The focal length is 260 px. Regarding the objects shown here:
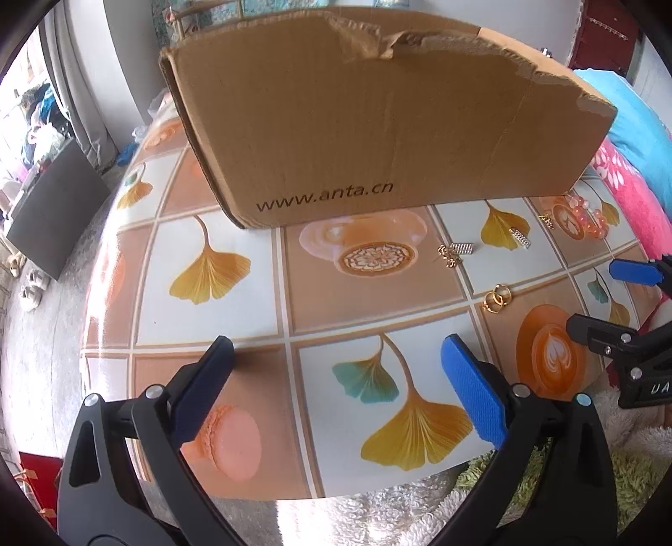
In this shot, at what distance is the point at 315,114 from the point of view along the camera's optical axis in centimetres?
9.2

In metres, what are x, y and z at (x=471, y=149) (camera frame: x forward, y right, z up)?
(0.119, 0.074, 0.066)

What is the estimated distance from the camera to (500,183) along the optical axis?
0.150m

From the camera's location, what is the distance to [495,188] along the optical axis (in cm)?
15.3

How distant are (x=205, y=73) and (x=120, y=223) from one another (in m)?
0.170

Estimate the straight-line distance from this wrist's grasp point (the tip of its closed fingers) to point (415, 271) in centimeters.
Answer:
5.3

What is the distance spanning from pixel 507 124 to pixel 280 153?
122 mm

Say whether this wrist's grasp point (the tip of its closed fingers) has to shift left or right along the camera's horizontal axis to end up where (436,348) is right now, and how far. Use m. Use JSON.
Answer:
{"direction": "right", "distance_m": 0.048}

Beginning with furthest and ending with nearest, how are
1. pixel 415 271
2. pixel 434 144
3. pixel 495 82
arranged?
pixel 415 271, pixel 434 144, pixel 495 82

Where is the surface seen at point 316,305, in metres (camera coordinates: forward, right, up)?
(0.128, -0.011, -0.019)

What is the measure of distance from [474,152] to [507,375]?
123 millimetres

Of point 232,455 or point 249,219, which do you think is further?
point 249,219

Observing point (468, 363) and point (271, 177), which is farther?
point (271, 177)

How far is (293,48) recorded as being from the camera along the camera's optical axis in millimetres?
64

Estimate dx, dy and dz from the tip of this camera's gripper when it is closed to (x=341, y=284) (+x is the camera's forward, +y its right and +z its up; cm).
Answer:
(0.3, 0.2, 2.6)

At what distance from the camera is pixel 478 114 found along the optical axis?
0.097m

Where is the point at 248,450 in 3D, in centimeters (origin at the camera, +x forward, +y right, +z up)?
(9.1, -4.1, -8.4)

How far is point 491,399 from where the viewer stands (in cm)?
6.3

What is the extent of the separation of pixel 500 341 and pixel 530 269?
5.9cm

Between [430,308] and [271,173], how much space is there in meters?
0.104

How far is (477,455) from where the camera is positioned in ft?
0.280

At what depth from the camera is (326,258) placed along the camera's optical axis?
0.463 feet

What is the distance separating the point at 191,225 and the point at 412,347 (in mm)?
156

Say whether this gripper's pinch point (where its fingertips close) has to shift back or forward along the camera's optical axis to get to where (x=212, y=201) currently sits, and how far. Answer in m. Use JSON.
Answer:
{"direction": "forward", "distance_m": 0.035}

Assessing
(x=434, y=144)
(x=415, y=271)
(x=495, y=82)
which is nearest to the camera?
(x=495, y=82)

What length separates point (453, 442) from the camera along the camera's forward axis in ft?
0.297

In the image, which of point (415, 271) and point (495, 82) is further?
point (415, 271)
